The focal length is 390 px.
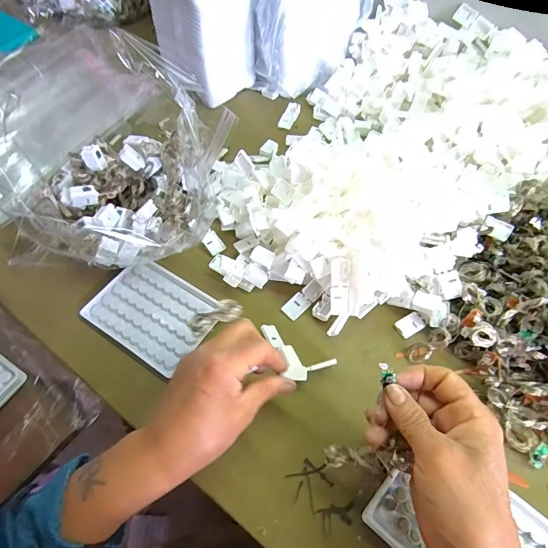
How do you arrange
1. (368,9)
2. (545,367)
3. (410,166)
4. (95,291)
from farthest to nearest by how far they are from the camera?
(368,9)
(410,166)
(95,291)
(545,367)

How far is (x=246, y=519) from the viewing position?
30.6 centimetres

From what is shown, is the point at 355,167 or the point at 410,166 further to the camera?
the point at 410,166

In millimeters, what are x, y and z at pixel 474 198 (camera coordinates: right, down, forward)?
(240, -89, 471)

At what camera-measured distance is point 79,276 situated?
17.05 inches

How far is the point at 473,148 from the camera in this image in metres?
0.509

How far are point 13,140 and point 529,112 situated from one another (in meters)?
0.681

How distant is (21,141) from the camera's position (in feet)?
1.725

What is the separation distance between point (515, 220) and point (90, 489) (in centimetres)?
47.5

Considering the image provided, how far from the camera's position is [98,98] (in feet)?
1.998

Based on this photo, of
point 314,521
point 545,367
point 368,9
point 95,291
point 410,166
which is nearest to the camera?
point 314,521

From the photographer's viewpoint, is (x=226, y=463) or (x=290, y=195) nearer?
(x=226, y=463)

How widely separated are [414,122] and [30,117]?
531 mm

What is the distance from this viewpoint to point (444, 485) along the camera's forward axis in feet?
0.726

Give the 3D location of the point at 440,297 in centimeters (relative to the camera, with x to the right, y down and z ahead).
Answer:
(16.9, 2.4, 39.5)

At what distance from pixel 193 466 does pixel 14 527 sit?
5.16 inches

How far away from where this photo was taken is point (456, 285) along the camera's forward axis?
394 millimetres

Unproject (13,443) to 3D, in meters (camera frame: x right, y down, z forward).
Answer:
(-0.262, 0.171, 0.377)

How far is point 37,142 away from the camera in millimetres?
521

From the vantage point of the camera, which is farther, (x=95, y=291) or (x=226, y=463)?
(x=95, y=291)

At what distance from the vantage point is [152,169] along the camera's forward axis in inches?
18.18

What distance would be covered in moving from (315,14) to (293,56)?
5.7 cm

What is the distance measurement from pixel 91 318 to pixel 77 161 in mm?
179
